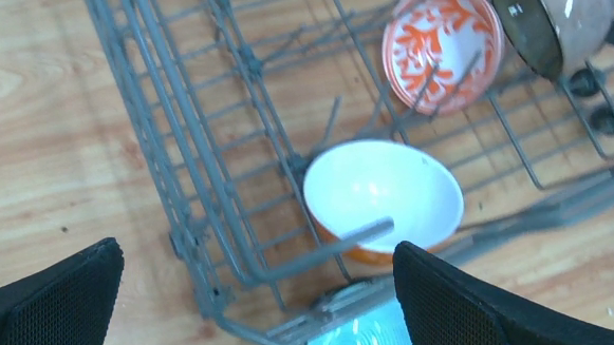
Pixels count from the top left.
**Question:** How much do the fingers need to go left or right to get in line with the orange bowl located at (444, 35)?
**Answer:** 0.169 meters to the right

**Question:** Moving forward 0.2 meters along where it's aimed, does the hand stay short of the orange bowl located at (444, 35)?
**Answer:** yes

